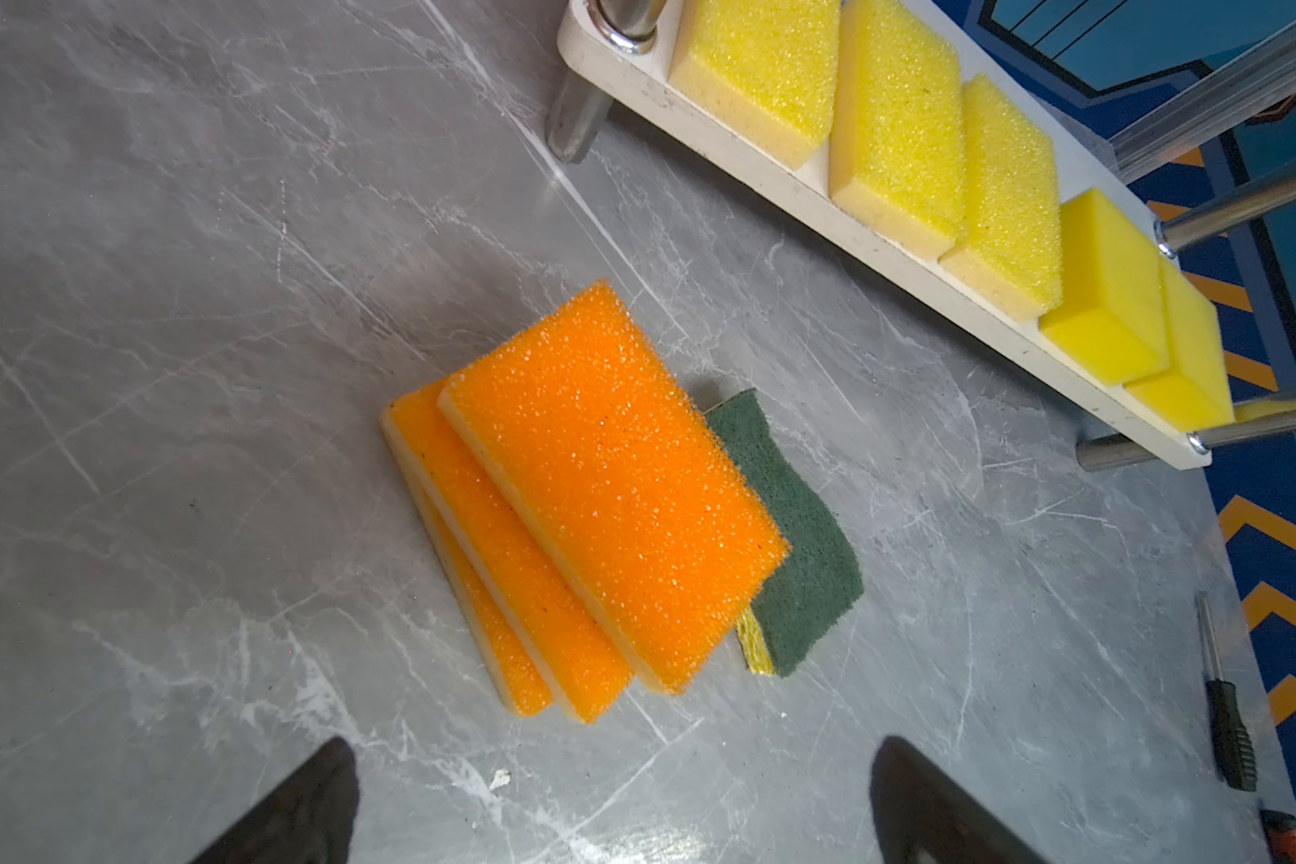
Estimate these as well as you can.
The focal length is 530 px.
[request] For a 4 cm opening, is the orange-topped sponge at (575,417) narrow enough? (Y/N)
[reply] N
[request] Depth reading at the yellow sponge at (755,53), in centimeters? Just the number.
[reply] 21.5
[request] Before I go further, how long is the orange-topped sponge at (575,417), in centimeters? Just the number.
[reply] 11.2
